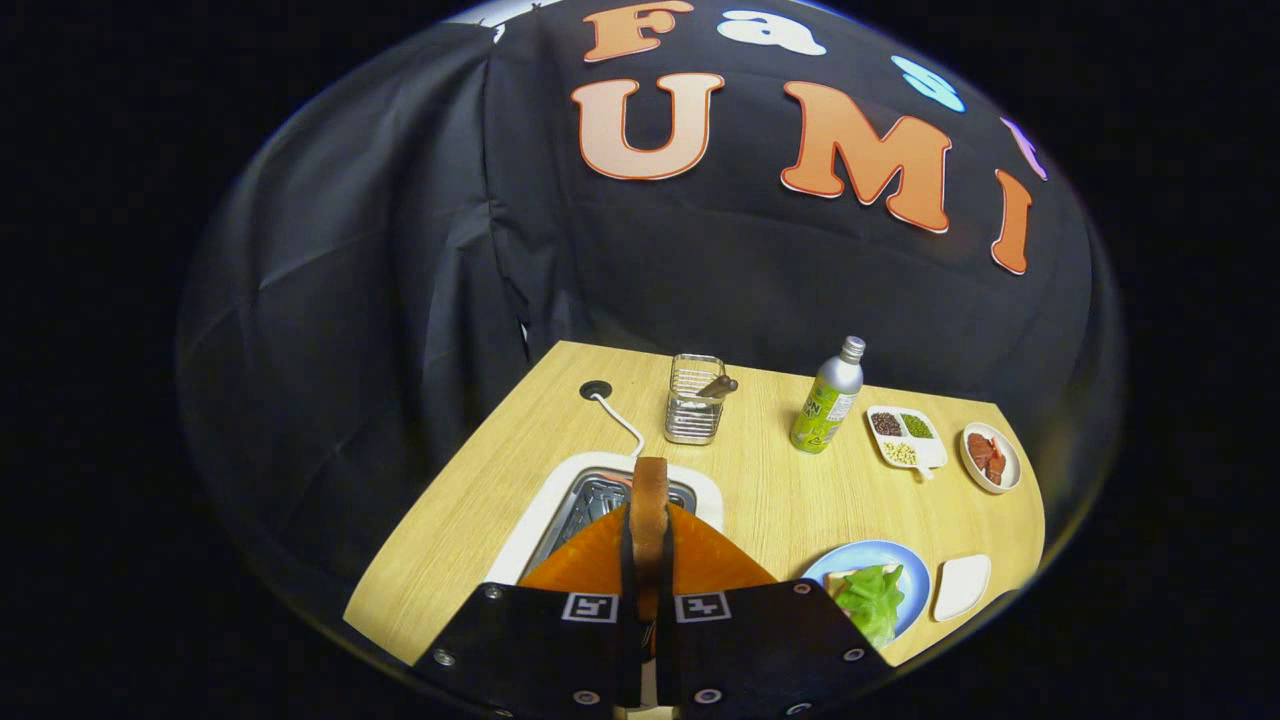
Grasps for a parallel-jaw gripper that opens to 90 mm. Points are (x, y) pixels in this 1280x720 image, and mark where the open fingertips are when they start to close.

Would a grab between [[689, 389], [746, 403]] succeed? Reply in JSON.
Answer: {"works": true}

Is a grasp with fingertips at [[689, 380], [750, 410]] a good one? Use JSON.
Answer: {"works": true}

